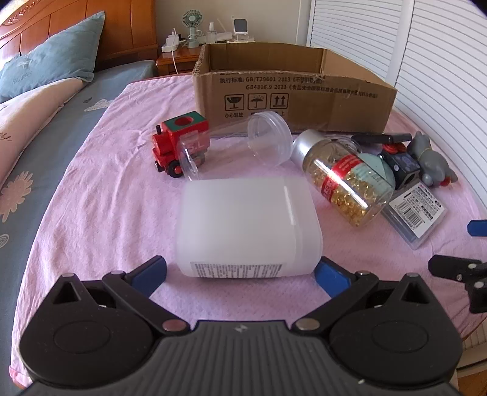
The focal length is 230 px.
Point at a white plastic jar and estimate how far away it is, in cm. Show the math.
Position in the image: (248, 227)
Endpoints: (176, 228), (319, 225)
Apparent size = sqrt((319 - 176)^2 + (228 - 225)^2) = 143 px
True size ≈ 7.9 cm
Distance from the camera = focal length * true size / apparent size = 230 * 7.9 / 143 = 12.7 cm
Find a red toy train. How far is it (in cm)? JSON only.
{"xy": [180, 142], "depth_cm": 16.9}
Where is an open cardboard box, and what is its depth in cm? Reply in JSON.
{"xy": [292, 88], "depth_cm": 20.8}
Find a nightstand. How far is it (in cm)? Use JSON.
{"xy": [183, 54], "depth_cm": 77.2}
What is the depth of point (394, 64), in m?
0.470
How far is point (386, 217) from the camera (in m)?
0.174
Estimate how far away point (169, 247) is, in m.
0.158
